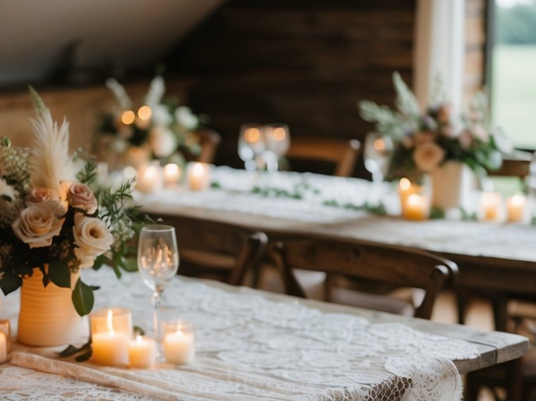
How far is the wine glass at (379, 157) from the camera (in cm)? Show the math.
Edge pixels: (380, 135), (372, 180)
Actual size ≈ 15.1 cm
Apparent size = √((380 − 372)² + (180 − 135)²) = 46 px
Focal length ≈ 1060 px
Depth = focal length × actual size ÷ apparent size = 1060 × 15.1 ÷ 46 = 348.0 cm
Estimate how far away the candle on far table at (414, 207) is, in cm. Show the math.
Edge pixels: (416, 193), (416, 221)
Actual size ≈ 9.0 cm
Apparent size = 221 − 193 = 28 px
Depth = focal length × actual size ÷ apparent size = 1060 × 9.0 ÷ 28 = 340.7 cm
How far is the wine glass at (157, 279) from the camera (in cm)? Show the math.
Edge pixels: (157, 224), (157, 340)
Actual size ≈ 20.7 cm
Apparent size = 340 − 224 = 116 px
Depth = focal length × actual size ÷ apparent size = 1060 × 20.7 ÷ 116 = 189.2 cm
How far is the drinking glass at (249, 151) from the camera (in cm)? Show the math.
Edge pixels: (252, 125), (251, 171)
Actual size ≈ 16.6 cm
Apparent size = √((252 − 251)² + (171 − 125)²) = 46 px
Depth = focal length × actual size ÷ apparent size = 1060 × 16.6 ÷ 46 = 382.5 cm
